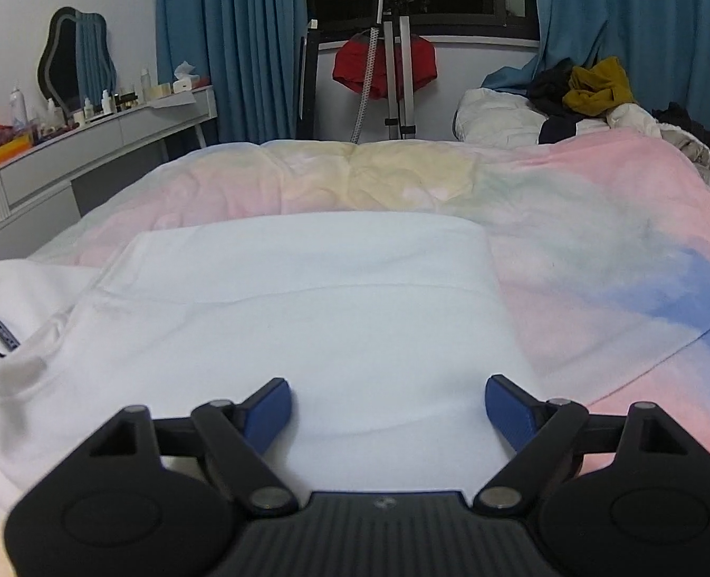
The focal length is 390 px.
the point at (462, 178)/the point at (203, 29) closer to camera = The point at (462, 178)
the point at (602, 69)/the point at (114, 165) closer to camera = The point at (602, 69)
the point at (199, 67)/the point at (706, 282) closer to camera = The point at (706, 282)
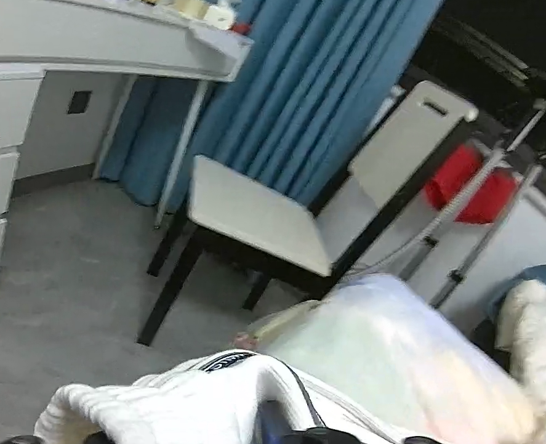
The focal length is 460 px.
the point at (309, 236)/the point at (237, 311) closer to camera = The point at (309, 236)
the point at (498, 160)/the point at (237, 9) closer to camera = The point at (498, 160)
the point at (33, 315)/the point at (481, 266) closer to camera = The point at (33, 315)
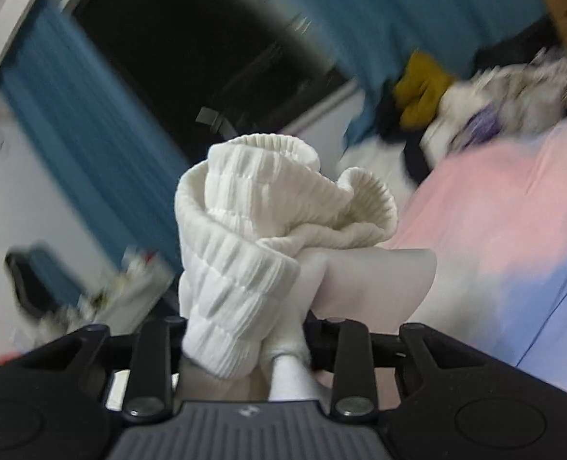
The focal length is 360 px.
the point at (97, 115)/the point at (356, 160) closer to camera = The point at (356, 160)
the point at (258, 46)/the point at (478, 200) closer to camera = The point at (478, 200)
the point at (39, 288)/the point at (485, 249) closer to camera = The point at (485, 249)
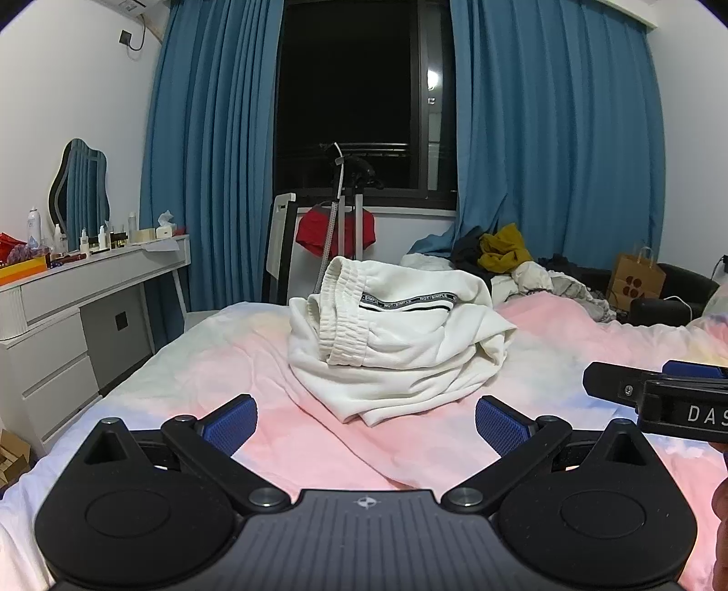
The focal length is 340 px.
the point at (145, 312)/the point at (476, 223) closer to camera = The point at (476, 223)
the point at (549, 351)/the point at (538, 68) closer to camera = The point at (549, 351)
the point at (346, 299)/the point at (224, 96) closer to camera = The point at (346, 299)
